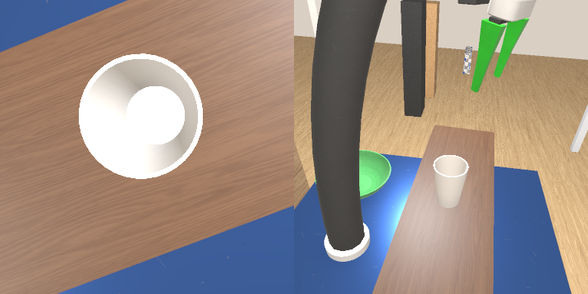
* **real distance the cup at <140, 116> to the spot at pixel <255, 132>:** 0.100 m
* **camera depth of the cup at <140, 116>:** 0.437 m
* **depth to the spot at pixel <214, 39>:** 0.429 m
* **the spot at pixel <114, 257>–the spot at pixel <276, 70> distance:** 0.217 m
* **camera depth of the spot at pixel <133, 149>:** 0.397 m
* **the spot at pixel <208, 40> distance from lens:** 0.430 m
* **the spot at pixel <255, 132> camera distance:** 0.431 m
